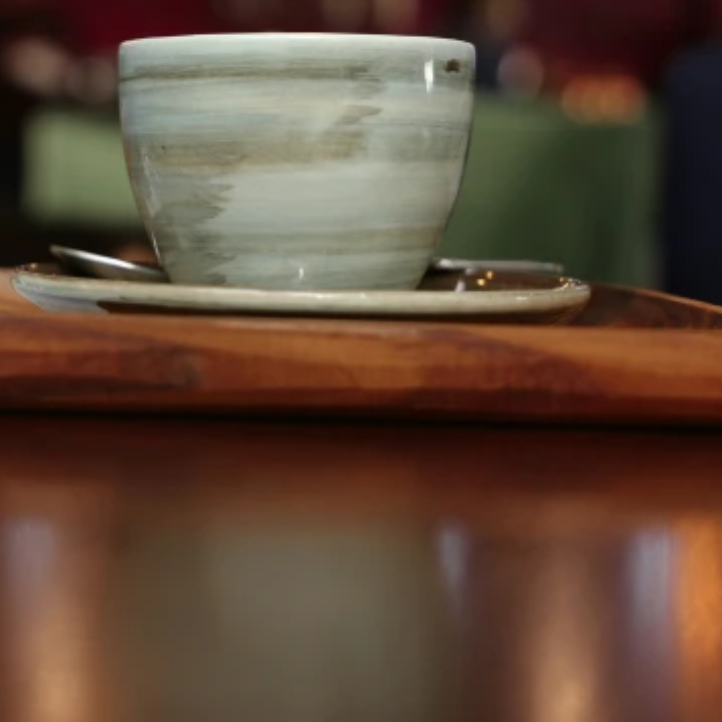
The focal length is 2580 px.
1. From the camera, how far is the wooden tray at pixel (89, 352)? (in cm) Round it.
About 56 centimetres.
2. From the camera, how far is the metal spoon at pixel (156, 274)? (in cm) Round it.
About 71 centimetres.
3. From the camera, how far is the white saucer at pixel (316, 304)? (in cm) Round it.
About 58 centimetres.
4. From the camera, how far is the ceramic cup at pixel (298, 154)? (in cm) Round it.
About 63 centimetres.
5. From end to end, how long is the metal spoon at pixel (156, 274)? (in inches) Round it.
About 5 inches.
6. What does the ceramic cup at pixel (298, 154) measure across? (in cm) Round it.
About 8 centimetres.
